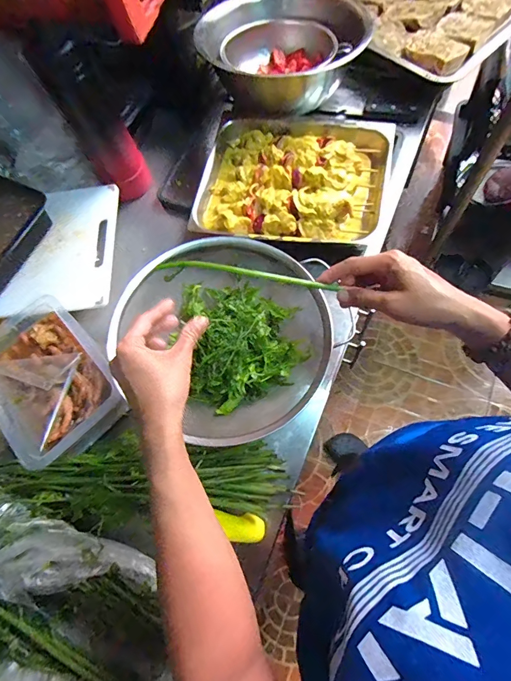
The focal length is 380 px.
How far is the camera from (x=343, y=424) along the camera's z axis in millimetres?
1277

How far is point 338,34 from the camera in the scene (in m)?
0.643

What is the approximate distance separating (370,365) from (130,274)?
96.9 cm

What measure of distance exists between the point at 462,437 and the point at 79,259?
21.21 inches

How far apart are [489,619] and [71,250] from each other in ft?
2.002

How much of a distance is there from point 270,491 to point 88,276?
1.281ft

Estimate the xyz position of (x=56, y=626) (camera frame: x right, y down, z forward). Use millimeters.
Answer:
(-209, 299, 399)

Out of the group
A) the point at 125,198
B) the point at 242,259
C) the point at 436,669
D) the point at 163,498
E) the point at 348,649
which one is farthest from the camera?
the point at 125,198

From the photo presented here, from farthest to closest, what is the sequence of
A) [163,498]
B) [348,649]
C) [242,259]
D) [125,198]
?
[125,198], [242,259], [163,498], [348,649]

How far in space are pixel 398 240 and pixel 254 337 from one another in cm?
132.6

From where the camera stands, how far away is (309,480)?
4.077 feet

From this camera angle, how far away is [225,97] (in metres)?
0.635

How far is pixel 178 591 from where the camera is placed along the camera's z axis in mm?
286

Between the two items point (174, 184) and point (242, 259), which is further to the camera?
point (174, 184)

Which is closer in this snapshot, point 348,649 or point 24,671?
point 348,649

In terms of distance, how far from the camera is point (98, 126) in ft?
1.787

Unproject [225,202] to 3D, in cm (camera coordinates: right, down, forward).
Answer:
(-4.7, -21.3, 59.0)

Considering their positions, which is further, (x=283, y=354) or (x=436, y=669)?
(x=283, y=354)

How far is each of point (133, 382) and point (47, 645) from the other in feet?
0.994

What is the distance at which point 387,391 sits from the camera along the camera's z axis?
4.252ft

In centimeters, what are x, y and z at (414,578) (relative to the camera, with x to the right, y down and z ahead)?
(8.8, 13.3, 21.2)

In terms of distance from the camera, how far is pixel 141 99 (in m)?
0.663

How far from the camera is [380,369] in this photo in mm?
1317
